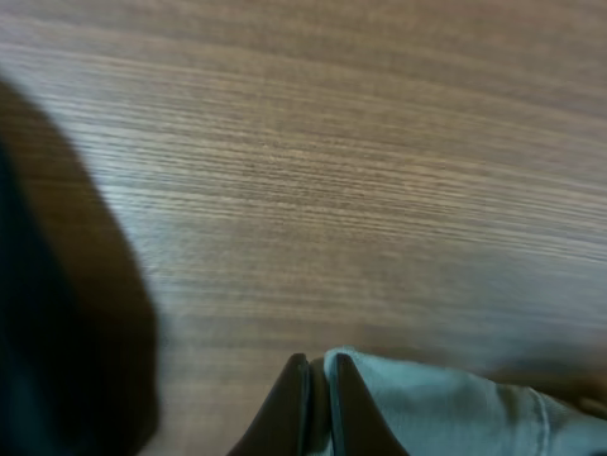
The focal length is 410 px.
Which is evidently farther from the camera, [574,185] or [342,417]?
[574,185]

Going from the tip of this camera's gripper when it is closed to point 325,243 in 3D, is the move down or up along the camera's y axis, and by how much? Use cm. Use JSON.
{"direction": "up", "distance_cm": 2.7}

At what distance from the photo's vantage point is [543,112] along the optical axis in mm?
213

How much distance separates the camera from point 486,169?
0.668 ft

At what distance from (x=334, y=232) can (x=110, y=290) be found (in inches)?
3.90

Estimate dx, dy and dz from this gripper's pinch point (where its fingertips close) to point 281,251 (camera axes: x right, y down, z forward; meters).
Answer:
(-0.014, -0.023, 0.091)

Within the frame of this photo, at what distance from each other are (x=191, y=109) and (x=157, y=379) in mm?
119

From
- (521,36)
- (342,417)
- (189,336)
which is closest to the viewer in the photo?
(342,417)

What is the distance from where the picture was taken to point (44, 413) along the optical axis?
0.125m

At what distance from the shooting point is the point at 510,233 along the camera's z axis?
0.200 metres

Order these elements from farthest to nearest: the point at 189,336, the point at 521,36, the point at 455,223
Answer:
the point at 521,36 > the point at 455,223 > the point at 189,336

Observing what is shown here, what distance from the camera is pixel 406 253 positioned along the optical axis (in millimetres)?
192

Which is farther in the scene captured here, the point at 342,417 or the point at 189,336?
the point at 189,336

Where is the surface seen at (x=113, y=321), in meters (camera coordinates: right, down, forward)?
(-0.079, 0.039, 0.174)

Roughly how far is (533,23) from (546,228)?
11.6cm

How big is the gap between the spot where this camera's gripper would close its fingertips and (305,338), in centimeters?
8.7

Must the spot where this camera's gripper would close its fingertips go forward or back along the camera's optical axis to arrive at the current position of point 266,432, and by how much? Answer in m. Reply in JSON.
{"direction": "back", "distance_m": 0.034}

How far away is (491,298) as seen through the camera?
194mm

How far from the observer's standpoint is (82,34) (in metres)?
0.191

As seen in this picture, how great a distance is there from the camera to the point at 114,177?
0.599 feet

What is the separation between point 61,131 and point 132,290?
0.076m

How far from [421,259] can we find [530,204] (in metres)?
0.067

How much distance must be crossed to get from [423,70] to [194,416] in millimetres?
195

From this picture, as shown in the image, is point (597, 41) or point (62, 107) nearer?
point (62, 107)

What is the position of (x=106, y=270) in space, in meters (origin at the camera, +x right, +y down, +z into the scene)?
(-0.082, 0.018, 0.176)

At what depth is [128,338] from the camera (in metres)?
0.173

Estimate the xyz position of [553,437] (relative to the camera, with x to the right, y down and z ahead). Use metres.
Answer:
(0.115, 0.097, 0.181)
